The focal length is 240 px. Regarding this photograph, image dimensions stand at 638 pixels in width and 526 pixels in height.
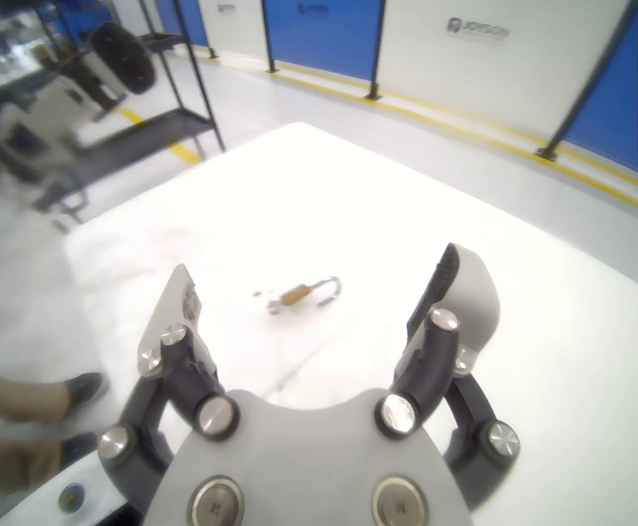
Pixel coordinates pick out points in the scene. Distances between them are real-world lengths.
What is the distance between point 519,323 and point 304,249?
0.301m

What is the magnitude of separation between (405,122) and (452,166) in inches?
24.81

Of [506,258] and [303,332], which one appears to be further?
[506,258]

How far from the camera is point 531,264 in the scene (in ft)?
1.095

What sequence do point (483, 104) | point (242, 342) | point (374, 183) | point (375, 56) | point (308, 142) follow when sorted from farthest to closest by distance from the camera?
1. point (375, 56)
2. point (483, 104)
3. point (308, 142)
4. point (374, 183)
5. point (242, 342)

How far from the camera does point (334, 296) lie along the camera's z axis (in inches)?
12.63

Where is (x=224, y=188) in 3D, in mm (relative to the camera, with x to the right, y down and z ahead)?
(-172, -132, 472)

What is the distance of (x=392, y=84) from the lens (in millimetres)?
2066

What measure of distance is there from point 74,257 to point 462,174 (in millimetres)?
1779

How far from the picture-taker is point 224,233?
1.303ft

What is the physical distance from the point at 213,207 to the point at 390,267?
32.4cm

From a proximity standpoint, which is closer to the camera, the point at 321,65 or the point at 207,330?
the point at 207,330

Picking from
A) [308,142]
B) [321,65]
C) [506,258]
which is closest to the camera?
[506,258]

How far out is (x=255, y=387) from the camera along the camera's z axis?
25.7 cm

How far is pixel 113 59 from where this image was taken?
7.81 inches

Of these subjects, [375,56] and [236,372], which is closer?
[236,372]

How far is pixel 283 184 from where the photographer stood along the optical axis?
1.556 ft

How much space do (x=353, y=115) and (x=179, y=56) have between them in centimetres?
334.1

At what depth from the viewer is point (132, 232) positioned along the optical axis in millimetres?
407

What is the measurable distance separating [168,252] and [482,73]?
7.342 ft

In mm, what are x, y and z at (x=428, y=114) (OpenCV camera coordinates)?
(961, -1158, 1900)

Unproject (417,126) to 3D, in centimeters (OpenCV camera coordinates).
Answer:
(82.1, -99.6, 180.6)

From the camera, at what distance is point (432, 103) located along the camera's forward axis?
1919 mm
